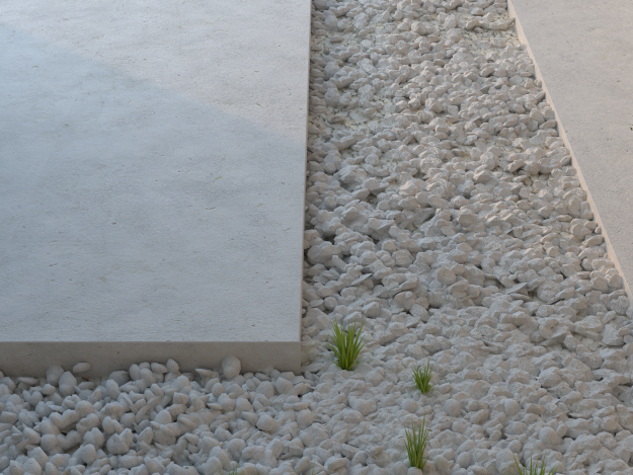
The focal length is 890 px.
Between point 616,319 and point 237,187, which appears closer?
point 616,319

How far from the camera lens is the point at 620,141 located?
2.88 metres

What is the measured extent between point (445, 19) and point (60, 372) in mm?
2360

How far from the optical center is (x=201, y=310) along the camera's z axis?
6.98ft

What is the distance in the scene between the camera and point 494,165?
2.84m

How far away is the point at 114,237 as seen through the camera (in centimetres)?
237

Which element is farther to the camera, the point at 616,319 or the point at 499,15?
the point at 499,15

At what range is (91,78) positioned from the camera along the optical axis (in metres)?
3.14

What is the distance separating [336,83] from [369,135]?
341 millimetres

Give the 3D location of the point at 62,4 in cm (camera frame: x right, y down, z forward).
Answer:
(-103, -94, 368)

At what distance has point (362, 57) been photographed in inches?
136

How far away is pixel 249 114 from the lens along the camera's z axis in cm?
291

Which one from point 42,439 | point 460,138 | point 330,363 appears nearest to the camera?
point 42,439

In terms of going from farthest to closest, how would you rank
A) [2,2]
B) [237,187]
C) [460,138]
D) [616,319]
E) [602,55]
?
[2,2], [602,55], [460,138], [237,187], [616,319]

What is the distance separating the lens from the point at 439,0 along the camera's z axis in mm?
3898

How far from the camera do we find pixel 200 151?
2.73 meters

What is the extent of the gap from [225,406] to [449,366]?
1.74 feet

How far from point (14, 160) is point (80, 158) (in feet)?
0.64

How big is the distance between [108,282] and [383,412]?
30.2 inches

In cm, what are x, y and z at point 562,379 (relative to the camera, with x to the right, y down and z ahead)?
(57, 33, 204)

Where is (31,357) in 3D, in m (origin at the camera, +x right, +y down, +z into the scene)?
(-0.67, 0.28, 2.07)

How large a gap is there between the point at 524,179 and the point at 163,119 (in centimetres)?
115
